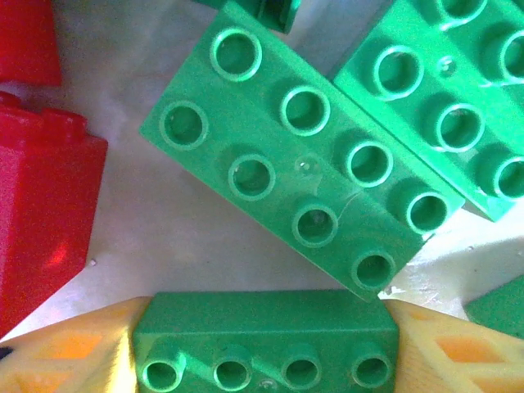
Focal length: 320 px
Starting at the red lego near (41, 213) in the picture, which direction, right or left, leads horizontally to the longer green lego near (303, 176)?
right
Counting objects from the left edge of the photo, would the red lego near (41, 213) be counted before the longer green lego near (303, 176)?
yes
